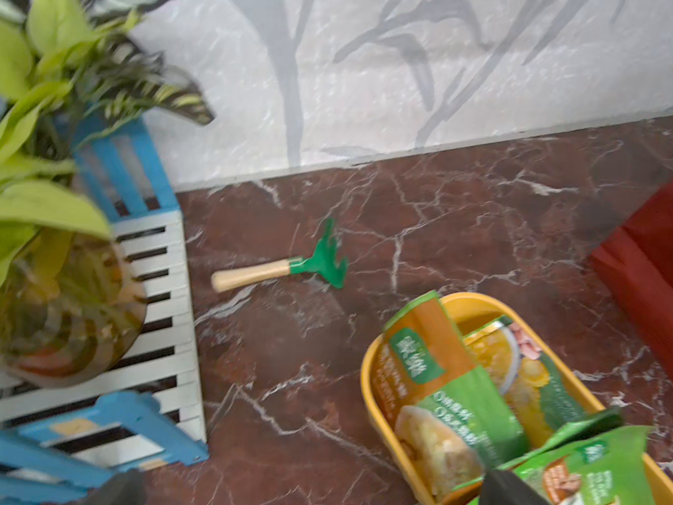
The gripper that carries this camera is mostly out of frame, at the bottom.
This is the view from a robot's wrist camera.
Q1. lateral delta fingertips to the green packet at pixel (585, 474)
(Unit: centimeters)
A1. Around 18.1 centimeters to the right.

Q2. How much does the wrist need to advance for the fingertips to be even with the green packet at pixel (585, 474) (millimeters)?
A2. I'd say 94 millimeters.

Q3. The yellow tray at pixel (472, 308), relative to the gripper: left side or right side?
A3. Right, that's it.

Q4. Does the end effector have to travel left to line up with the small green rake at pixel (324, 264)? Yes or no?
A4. No.

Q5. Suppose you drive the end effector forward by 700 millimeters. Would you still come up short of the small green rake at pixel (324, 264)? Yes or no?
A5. No.

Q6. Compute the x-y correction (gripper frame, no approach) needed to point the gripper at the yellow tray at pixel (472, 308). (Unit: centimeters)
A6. The sideways and vertical offset from the gripper's axis to the yellow tray at pixel (472, 308) is 15.8 centimeters to the right and 8.5 centimeters down.

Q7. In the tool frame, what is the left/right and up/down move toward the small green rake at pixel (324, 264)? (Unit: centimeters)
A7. Go 1.8 centimeters to the right and 8.3 centimeters down.

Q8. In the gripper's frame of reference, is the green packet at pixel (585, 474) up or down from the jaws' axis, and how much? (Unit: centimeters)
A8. In the gripper's own frame, the vertical correction needed to align with the green packet at pixel (585, 474) is 12.0 centimeters down.

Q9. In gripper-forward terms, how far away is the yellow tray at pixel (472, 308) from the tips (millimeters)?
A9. 237 millimeters.

